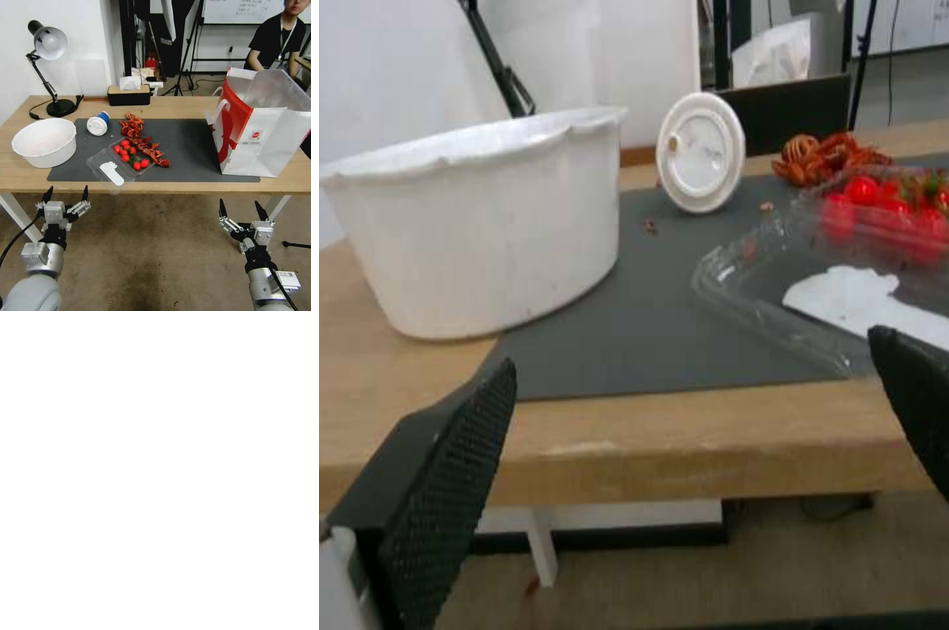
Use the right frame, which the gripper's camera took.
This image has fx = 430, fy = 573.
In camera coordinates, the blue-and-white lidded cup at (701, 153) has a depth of 41.4 cm.
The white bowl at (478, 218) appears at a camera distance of 25.1 cm.
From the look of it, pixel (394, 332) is 32.8 cm from the camera.
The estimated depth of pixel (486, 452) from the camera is 10.3 cm.
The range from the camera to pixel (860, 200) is 29.4 cm.
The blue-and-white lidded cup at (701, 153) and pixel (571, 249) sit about 18.3 cm from each other.
